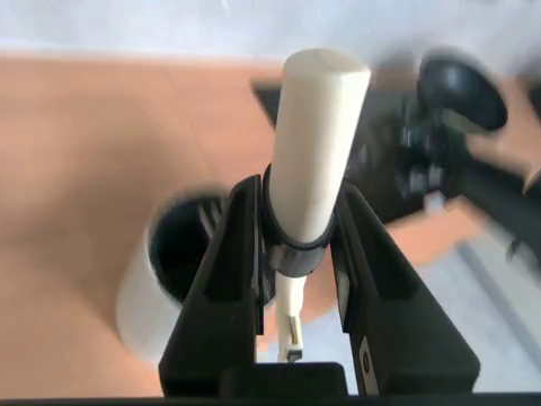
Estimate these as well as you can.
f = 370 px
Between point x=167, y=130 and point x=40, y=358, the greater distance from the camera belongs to point x=167, y=130.
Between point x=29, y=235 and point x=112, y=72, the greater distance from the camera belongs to point x=112, y=72.
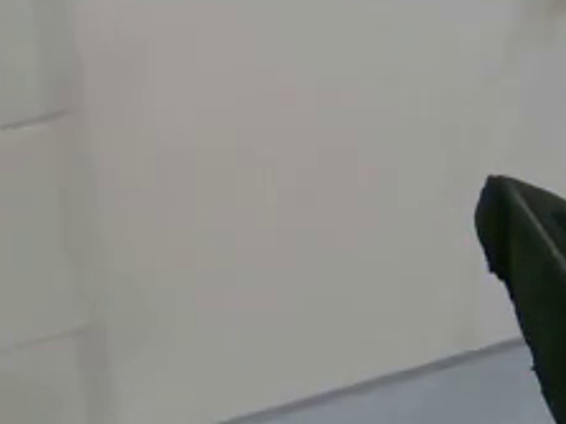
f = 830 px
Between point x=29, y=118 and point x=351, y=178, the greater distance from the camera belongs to point x=351, y=178.
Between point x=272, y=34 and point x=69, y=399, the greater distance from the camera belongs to point x=69, y=399.
